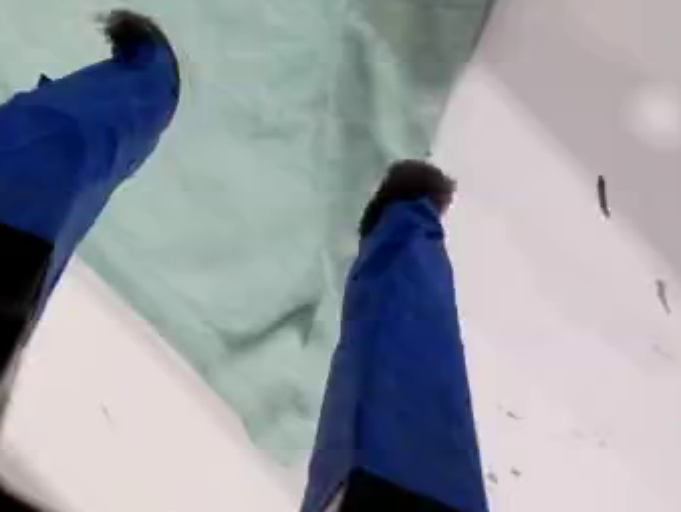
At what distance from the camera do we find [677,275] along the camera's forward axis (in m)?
0.24

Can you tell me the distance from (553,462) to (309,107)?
12.5cm

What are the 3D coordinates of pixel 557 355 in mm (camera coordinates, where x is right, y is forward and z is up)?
(60, 272, -28)

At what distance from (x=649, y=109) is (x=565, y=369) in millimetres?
80

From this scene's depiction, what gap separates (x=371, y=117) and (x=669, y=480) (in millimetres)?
129

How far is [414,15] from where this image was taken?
24.4 centimetres

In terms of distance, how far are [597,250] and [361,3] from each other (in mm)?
87

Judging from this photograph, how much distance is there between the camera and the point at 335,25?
25.5 centimetres

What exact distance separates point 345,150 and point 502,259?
5.2cm

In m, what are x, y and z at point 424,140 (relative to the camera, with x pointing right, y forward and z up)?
(0.022, 0.258, 0.030)

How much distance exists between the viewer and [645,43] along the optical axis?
221mm

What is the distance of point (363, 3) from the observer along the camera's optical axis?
0.815 ft

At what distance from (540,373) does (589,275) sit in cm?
3.7

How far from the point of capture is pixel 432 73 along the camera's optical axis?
249mm

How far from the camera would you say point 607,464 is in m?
0.28

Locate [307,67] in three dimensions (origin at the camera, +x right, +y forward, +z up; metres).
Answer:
(-0.009, 0.265, 0.051)

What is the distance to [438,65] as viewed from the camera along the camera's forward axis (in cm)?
24.7

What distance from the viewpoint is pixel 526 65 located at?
0.782 feet
